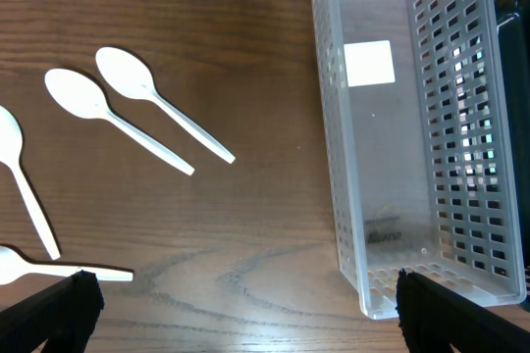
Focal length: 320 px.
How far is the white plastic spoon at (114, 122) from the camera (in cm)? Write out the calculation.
True size ≈ 16.2 cm
Edges: (47, 71), (177, 169)
Size in the image = sqrt((177 - 47)^2 + (169 - 71)^2) = 163 px
Distance = focal length * true size / size in the image = 320 * 16.2 / 163 = 31.8 cm
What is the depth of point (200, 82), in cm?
32.5
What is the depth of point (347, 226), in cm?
27.0
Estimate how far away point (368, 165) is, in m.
0.33
